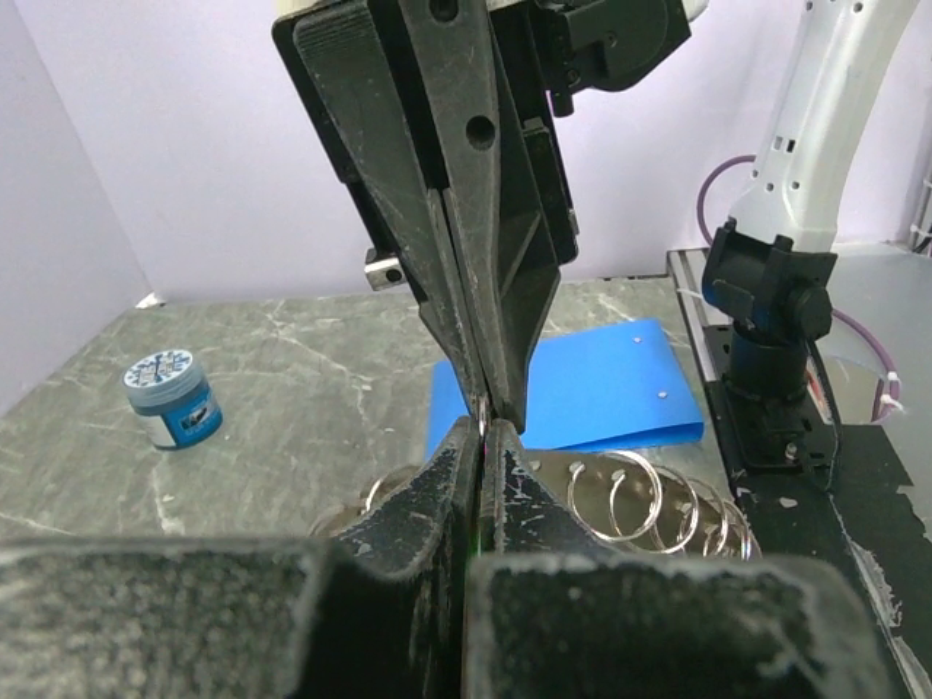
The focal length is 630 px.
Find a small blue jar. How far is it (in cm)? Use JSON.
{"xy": [166, 385], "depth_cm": 53.9}
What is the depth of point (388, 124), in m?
0.17
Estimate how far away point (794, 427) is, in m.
0.49
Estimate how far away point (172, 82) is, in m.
0.72
